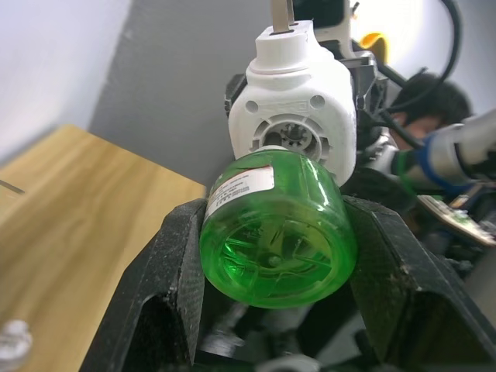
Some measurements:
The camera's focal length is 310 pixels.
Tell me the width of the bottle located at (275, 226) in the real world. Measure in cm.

approximately 3.9 cm

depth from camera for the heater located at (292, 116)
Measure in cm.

approximately 12.1 cm

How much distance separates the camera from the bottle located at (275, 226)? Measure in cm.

approximately 7.9 cm

